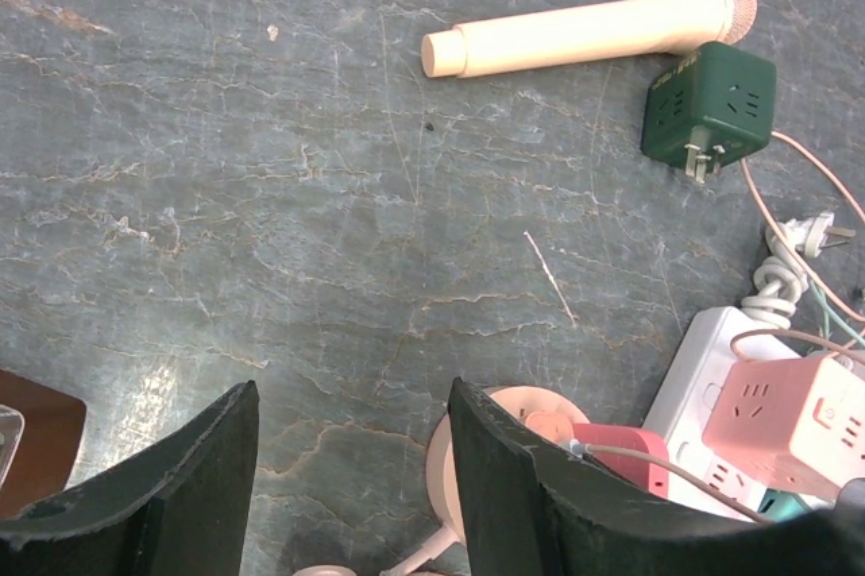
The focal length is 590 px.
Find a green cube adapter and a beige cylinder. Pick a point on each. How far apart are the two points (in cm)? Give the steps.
Green cube adapter: pixel (709, 115), depth ~ 35.2 cm
Beige cylinder: pixel (625, 27), depth ~ 37.4 cm
Difference in the image plane ~ 7.7 cm
Depth difference = 37.4 - 35.2 = 2.2 cm
Distance = sqrt(difference in the image plane**2 + depth difference**2) = sqrt(7.7**2 + 2.2**2) = 8.0 cm
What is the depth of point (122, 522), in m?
0.066
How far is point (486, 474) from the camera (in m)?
0.107
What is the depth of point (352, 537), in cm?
32.9
